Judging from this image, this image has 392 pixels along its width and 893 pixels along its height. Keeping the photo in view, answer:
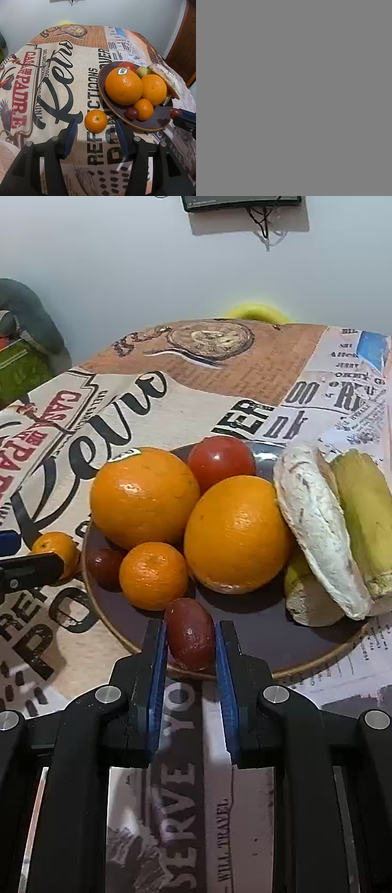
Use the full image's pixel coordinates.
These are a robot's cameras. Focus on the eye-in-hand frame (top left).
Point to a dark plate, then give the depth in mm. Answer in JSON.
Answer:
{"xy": [153, 121], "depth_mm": 151}

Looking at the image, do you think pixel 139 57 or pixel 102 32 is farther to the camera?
pixel 102 32

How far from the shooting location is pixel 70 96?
0.166 metres

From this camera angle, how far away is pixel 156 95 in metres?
0.144

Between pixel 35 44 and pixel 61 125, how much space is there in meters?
0.320

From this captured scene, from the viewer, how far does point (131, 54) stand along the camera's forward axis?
306mm

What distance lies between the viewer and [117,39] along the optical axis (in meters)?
0.357

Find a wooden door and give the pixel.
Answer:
(191, 40)

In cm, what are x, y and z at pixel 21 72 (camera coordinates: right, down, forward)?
(-18.3, -6.2, 16.0)

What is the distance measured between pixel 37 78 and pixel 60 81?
2.49 inches

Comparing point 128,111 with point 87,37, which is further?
point 87,37

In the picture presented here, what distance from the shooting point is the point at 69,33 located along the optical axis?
30.1cm

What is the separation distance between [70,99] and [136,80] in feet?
0.381

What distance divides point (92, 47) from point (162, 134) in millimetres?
327

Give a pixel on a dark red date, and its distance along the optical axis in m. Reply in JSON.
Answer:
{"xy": [131, 113], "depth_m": 0.129}

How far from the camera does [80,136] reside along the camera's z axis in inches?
5.17

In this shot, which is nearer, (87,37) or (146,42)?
(87,37)

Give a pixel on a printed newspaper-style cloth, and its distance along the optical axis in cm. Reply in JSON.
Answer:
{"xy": [51, 75], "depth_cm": 17.7}

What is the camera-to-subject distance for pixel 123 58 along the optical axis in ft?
0.918

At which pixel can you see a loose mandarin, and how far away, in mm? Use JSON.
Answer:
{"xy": [95, 120], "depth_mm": 124}

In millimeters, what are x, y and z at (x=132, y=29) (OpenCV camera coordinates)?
(541, -1047, 1058)

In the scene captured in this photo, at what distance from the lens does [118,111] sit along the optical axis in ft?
0.473
